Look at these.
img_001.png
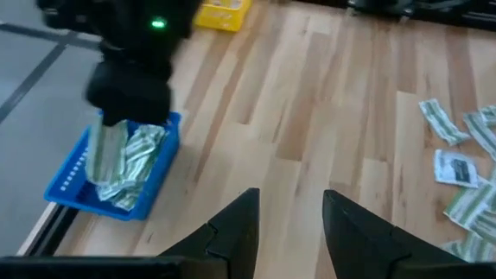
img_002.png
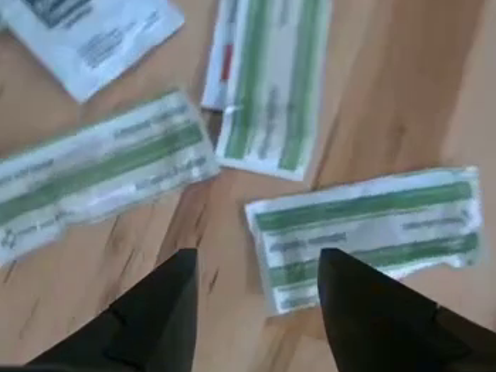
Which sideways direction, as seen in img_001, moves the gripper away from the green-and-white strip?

left

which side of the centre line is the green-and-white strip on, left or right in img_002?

right

